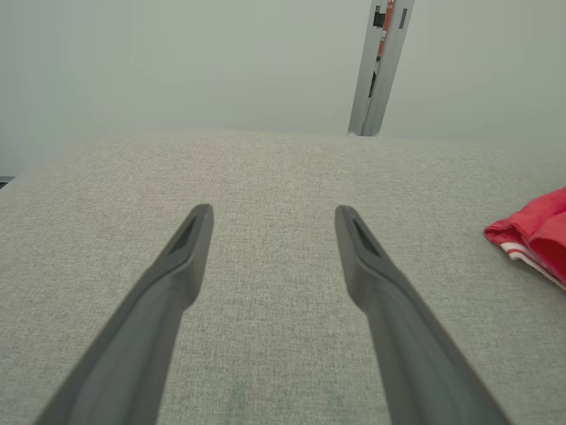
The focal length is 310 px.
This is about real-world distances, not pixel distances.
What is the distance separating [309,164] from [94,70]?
1.953 feet

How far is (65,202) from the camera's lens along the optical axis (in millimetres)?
275

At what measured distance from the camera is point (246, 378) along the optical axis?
167mm

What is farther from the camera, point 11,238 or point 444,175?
point 444,175

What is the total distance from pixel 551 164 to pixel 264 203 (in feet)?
1.191

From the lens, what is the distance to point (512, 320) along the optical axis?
202 mm

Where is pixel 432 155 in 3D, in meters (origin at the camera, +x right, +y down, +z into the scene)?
(0.182, -0.069, 0.377)

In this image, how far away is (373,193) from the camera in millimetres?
298

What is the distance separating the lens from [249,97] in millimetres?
682

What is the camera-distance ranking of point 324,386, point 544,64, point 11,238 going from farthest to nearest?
point 544,64, point 11,238, point 324,386

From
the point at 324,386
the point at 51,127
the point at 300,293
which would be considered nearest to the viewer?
the point at 324,386

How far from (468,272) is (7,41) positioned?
2.995 feet

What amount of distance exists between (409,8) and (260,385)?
2.253 ft

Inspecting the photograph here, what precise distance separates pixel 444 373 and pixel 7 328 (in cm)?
23.8

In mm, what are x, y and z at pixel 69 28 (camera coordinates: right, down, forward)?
(-443, -384, 579)

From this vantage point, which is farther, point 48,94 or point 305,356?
point 48,94

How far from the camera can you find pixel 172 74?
2.115 feet

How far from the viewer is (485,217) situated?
0.912 feet

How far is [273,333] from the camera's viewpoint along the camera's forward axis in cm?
18.6

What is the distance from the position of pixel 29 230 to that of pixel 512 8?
33.24 inches

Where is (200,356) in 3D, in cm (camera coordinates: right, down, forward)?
(-4.6, 8.1, 17.4)

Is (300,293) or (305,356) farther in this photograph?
(300,293)

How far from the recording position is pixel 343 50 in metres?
0.623
